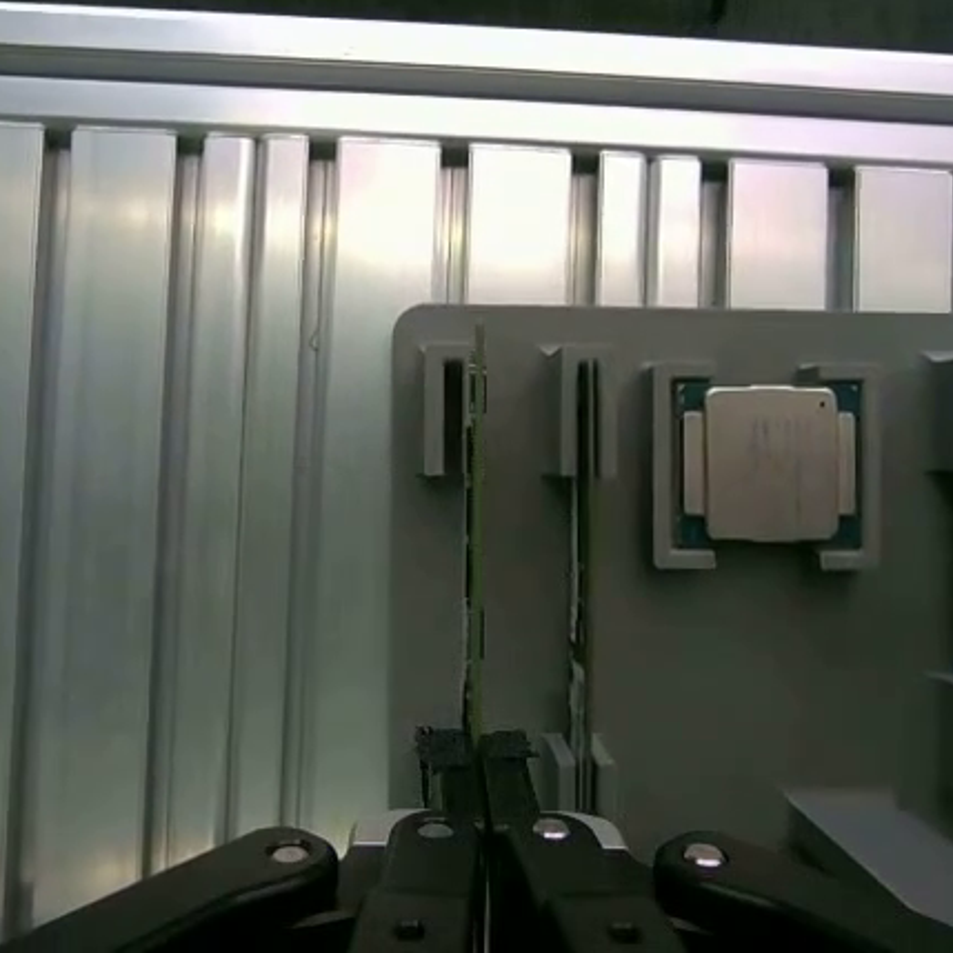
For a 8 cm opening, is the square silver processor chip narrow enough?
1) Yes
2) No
1
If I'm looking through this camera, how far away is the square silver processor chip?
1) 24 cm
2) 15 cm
1
